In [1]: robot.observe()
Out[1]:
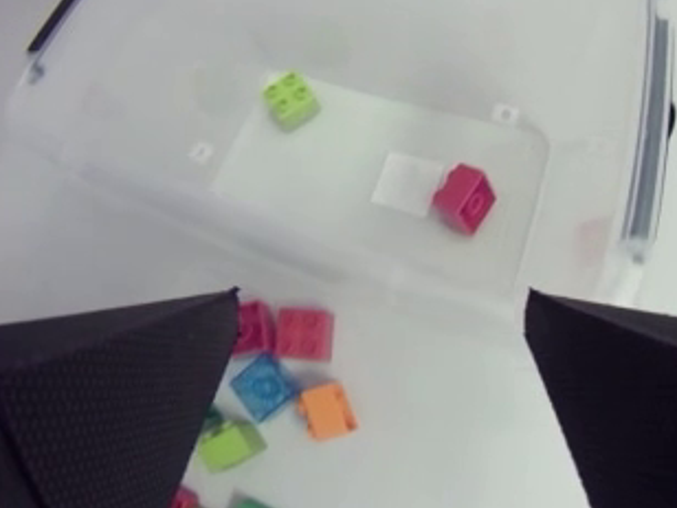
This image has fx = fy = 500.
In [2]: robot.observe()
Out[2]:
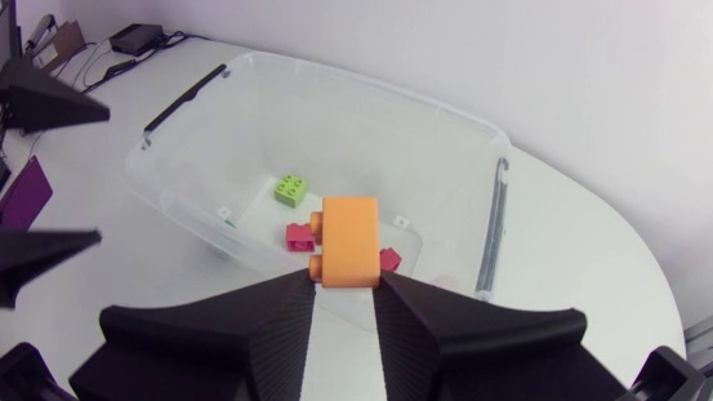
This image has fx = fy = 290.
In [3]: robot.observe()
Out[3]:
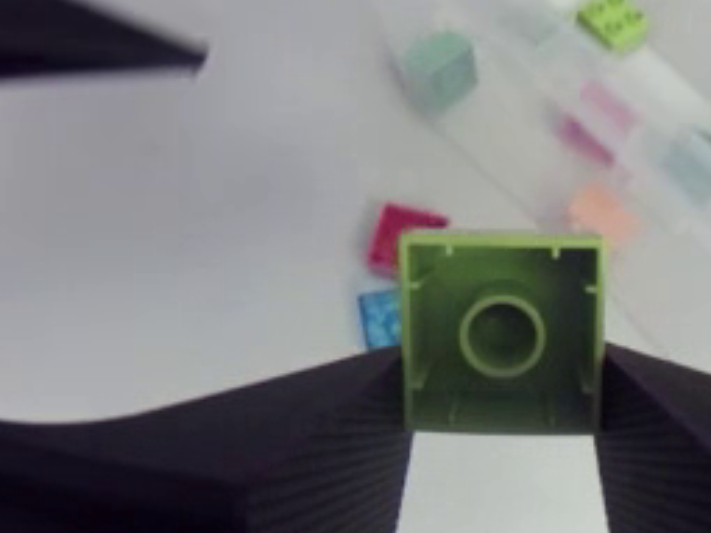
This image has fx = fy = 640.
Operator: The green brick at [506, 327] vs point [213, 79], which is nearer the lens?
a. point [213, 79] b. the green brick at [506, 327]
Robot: b
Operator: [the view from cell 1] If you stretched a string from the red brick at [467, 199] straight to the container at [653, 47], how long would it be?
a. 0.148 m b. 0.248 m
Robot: a
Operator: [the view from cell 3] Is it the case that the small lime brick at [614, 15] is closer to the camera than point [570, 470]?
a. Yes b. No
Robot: b
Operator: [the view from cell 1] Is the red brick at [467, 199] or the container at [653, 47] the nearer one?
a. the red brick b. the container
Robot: b
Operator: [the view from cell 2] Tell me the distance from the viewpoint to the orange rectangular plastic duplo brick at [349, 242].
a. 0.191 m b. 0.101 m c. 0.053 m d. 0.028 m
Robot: b
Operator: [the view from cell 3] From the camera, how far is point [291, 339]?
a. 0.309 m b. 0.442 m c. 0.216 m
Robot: a
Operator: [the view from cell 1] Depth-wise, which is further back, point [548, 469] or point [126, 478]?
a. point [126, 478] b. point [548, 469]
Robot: b
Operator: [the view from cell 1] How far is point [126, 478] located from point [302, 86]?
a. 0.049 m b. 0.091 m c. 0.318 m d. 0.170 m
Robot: c
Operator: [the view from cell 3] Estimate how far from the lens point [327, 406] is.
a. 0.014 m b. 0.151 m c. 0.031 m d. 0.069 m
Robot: d
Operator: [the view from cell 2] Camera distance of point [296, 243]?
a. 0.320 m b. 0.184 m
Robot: a
